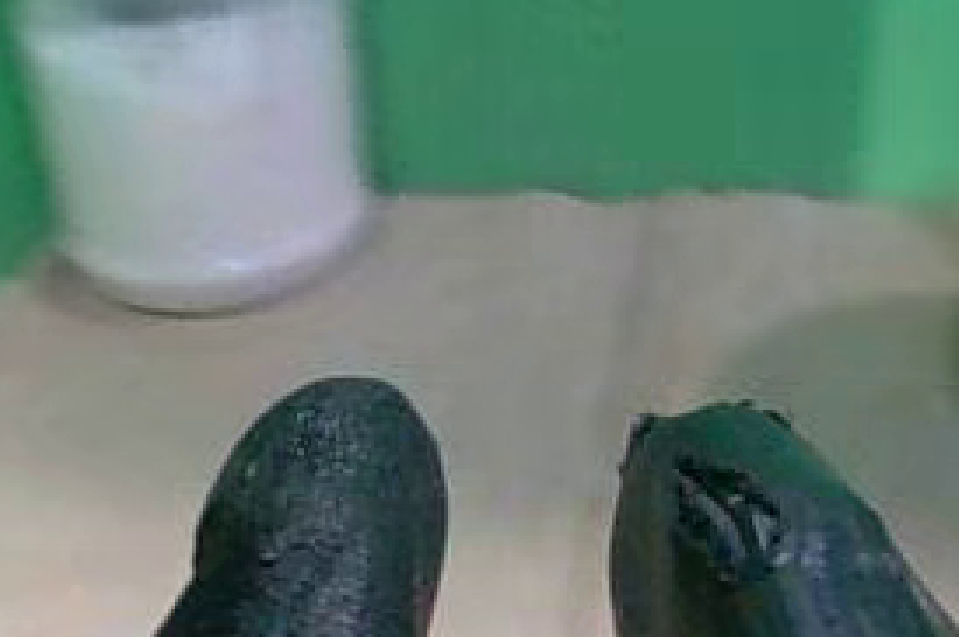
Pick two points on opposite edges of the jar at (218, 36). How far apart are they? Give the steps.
Real size: about 10.5 cm
Edge pixels: (22, 58), (352, 22)
Size in pixels = sqrt((352 - 22)^2 + (58 - 22)^2) = 332 px
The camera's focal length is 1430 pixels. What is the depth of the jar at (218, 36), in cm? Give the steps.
Depth = focal length * real size / size in pixels = 1430 * 10.5 / 332 = 45.2 cm
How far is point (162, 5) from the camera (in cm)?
42.7
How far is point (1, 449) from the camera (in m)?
0.403
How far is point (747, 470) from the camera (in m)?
0.080
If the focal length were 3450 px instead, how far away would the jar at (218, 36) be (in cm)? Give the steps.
Depth = focal length * real size / size in pixels = 3450 * 10.5 / 332 = 109.1 cm
